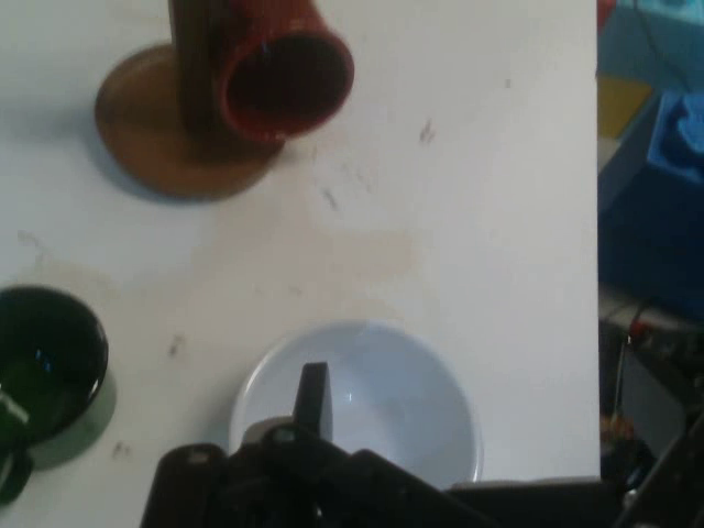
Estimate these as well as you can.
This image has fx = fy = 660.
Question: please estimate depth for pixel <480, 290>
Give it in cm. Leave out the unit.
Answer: 51.3

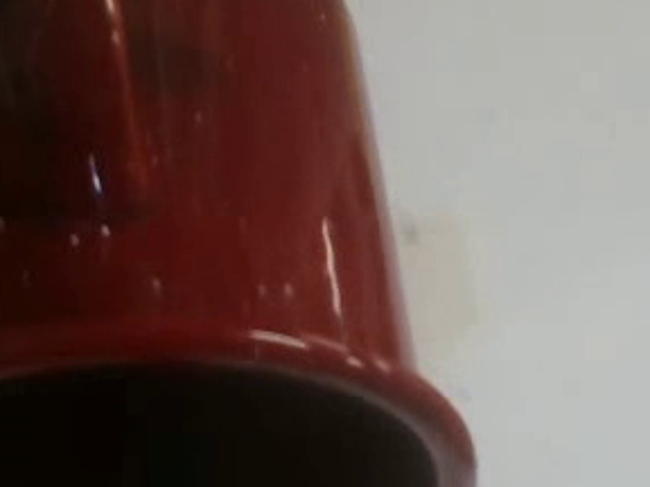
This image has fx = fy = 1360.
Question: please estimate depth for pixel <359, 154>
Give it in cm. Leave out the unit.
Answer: 20.5

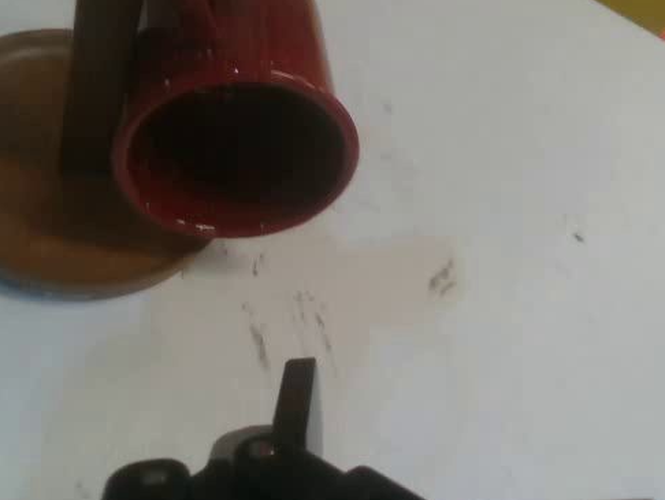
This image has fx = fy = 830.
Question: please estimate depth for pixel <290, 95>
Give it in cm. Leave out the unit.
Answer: 38.5

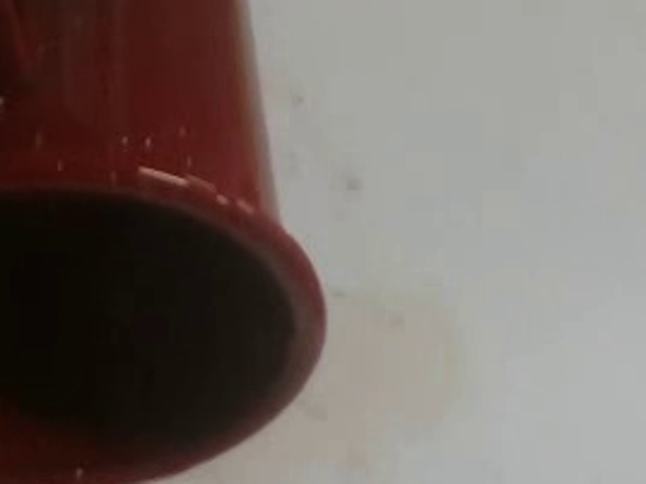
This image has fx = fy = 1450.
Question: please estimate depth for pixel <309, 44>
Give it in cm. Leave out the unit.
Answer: 44.9

